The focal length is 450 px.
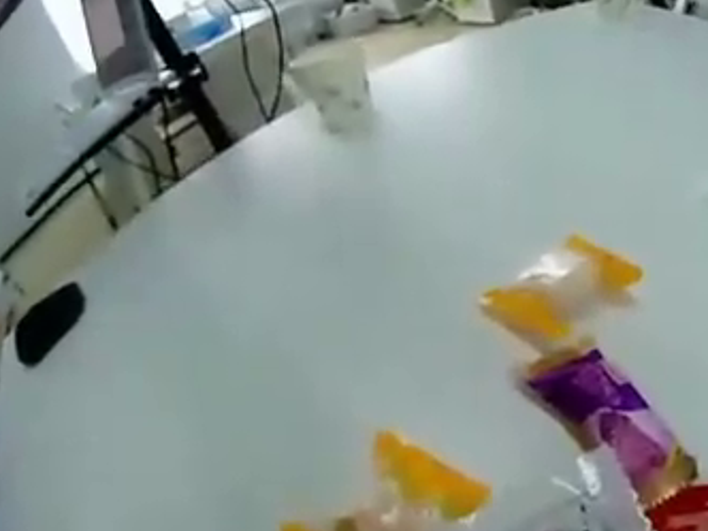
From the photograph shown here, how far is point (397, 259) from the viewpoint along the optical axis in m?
0.284

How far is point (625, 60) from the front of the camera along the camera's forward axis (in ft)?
1.441

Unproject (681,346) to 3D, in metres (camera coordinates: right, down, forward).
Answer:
(0.159, 0.031, 0.177)

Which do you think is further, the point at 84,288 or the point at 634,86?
the point at 84,288

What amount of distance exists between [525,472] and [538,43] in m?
0.568

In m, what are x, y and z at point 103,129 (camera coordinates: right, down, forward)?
(-0.341, -0.205, 0.539)

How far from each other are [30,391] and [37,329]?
0.209 feet

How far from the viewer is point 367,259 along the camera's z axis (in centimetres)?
29.4

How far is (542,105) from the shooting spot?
1.269 feet

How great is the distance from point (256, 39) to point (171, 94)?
1.520m

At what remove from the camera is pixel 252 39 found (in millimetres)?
1841

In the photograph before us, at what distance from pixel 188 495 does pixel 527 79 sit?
486mm

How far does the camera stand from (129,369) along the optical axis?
0.991 feet

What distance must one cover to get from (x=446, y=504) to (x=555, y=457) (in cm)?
5.1

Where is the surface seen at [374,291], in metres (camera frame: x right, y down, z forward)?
(0.012, 0.015, 0.271)

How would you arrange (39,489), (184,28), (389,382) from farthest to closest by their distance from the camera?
1. (184,28)
2. (39,489)
3. (389,382)

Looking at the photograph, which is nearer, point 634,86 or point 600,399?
point 600,399

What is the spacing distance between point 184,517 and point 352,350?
12.9 cm

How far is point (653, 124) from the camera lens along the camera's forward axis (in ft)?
1.059

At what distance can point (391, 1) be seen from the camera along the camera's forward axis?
3787 mm

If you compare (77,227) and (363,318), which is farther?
(77,227)

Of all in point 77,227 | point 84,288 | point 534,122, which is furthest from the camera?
point 77,227

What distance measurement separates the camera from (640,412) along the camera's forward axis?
144 mm
